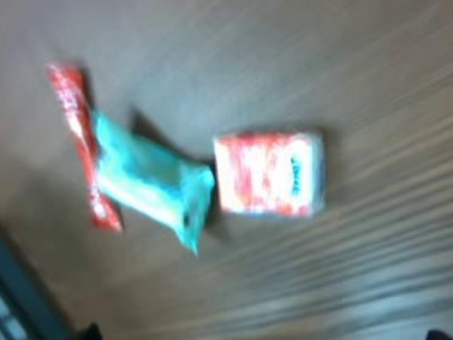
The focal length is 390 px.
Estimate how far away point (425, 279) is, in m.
0.273
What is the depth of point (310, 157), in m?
0.256
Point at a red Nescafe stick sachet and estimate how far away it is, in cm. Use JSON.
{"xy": [64, 73], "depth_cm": 34.4}
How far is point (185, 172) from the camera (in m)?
0.307
